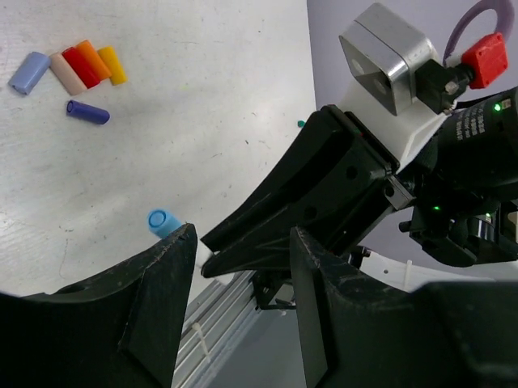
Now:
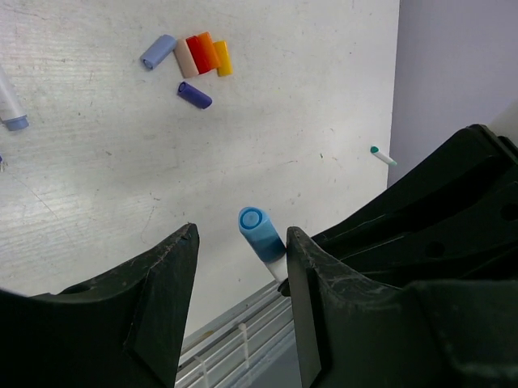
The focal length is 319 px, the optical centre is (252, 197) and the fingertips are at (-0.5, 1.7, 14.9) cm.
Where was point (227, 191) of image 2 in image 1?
[150, 202]
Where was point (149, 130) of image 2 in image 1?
[41, 161]
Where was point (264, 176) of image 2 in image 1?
[188, 177]
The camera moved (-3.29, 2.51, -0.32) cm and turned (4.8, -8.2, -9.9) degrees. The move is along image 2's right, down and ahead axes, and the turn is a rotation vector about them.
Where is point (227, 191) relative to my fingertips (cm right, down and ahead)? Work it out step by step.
Match in image 1: (150, 202)
Lens distortion: small
Corrected for the turn = (150, 202) rotated by (-4.8, 8.2, 9.9) degrees = (196, 215)
Shift in x = 196 − 227 = -31 px
Pixels from centre = 196 − 252 = -56 px
Depth = (focal length × move right − pixels from centre × move ahead) / shift = (319 × (-3.29) − (-56) × (-0.32)) / (-31) = (-1049.51 − 17.92) / (-31) = -1067.43 / (-31) = 34.4 cm
Right of the camera = (x − centre x) × depth / focal length = (227 − 252) × 34.4 / 319 = -2.7 cm
Down from the camera = (y − centre y) × depth / focal length = (191 − 197) × 34.4 / 319 = -0.6 cm
From the fingertips = (right, down, depth) − fingertips = (-2.7, -0.6, 34.4) − (-0.5, 1.7, 14.9) = (-2.2, -2.3, 19.5) cm
Would the fingertips close on that exact spot? no
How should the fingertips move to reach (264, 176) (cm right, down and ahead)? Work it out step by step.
Match in image 1: (188, 177)
Lens distortion: small
Corrected for the turn = (188, 177) rotated by (-4.8, 8.2, 9.9) degrees = (236, 197)
Shift in x = 236 − 264 = -28 px
Pixels from centre = 236 − 252 = -16 px
Depth = (focal length × move right − pixels from centre × move ahead) / shift = (319 × (-3.29) − (-16) × (-0.32)) / (-28) = (-1049.51 − 5.12) / (-28) = -1054.63 / (-28) = 37.7 cm
Right of the camera ≈ 1.3 cm
Down from the camera ≈ -2.4 cm
From the fingertips = (right, down, depth) − fingertips = (1.3, -2.4, 37.7) − (-0.5, 1.7, 14.9) = (1.8, -4.1, 22.8) cm
Would the fingertips close on that exact spot? no
